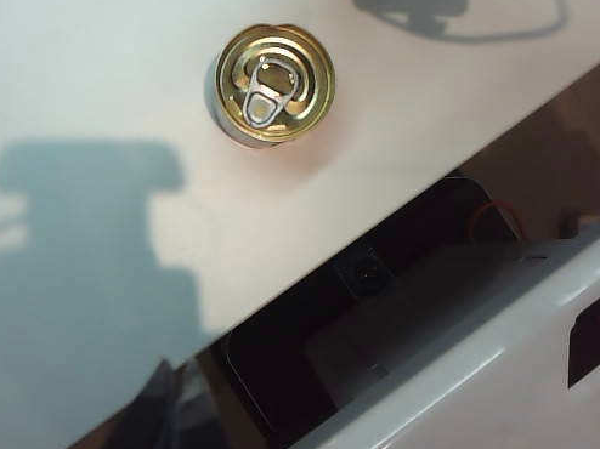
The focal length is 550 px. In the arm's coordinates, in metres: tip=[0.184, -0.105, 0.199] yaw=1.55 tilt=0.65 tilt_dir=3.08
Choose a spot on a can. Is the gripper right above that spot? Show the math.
Can: pixel (273, 78)
Going straight down, the gripper lands at: (197, 288)
Offset right in the picture ~ 0.032 m
Offset up in the picture ~ 0.097 m
Picture right, in the arm's axes = (cos(yaw), sin(yaw)) = (cos(1.55), sin(1.55)) = (0.021, 1.000)
Picture up, in the arm's axes = (-sin(yaw), cos(yaw)) = (-1.000, 0.021)
Move = offset right * picture right + offset up * picture up = 0.032 * (0.021, 1.000) + 0.097 * (-1.000, 0.021) = (-0.096, 0.034) m
Target = tip + move = (0.184, -0.105) + (-0.096, 0.034) = (0.088, -0.071) m
Distance to move = sqrt((-0.096)**2 + 0.034**2) = 0.102 m
Lined up (within 0.02 m)? 0.102 >= 0.02, so no
